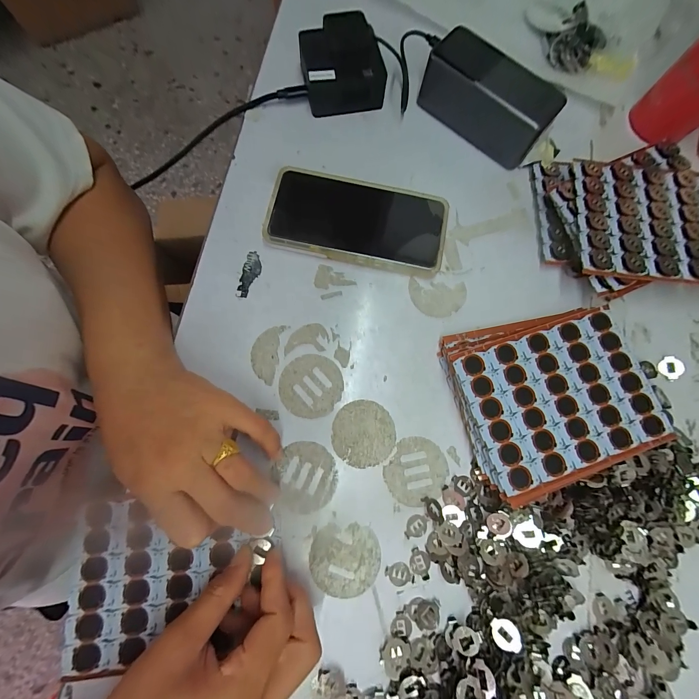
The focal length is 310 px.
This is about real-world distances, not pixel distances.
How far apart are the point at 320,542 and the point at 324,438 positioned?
0.078 meters

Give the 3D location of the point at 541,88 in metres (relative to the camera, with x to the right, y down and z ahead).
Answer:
(0.183, -0.250, 0.295)

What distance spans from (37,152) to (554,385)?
1.376 ft

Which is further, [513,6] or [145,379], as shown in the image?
[513,6]

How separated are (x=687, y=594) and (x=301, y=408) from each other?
0.349m

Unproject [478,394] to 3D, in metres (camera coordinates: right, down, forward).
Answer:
(0.103, 0.036, 0.246)

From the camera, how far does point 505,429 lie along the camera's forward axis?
24.2cm

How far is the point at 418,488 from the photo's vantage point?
0.255 metres

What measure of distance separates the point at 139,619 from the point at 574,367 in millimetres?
386

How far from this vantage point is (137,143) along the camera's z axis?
1.243m

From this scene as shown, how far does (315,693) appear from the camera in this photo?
22.0 cm

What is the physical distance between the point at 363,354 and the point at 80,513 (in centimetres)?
24.8

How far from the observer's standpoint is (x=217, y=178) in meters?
1.175

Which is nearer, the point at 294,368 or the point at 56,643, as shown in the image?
the point at 294,368

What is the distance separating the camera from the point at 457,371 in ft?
0.818

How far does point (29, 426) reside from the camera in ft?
0.582

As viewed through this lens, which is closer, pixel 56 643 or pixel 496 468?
pixel 496 468

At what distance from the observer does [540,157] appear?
0.318 m

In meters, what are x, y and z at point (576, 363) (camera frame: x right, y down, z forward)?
(0.190, 0.012, 0.259)

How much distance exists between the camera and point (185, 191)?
3.821 ft

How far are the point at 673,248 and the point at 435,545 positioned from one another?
33.2cm

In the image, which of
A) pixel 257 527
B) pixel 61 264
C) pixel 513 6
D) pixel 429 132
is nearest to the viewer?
pixel 257 527

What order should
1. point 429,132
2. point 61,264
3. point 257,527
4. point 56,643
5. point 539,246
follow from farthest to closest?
point 56,643
point 429,132
point 539,246
point 61,264
point 257,527
